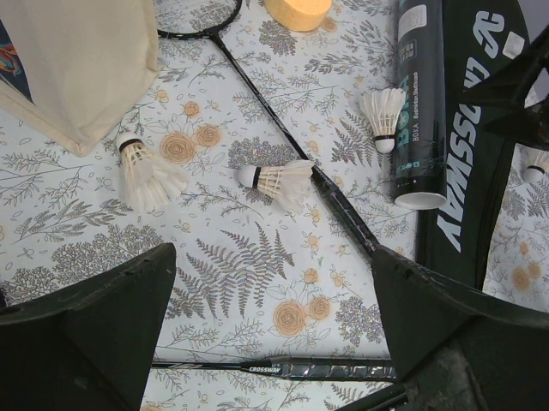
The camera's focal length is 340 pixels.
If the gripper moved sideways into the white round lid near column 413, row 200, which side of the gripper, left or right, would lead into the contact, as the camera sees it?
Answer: right
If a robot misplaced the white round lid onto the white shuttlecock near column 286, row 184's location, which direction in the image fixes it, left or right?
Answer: right
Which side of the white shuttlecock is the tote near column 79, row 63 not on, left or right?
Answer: right
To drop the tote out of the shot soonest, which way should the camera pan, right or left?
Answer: right
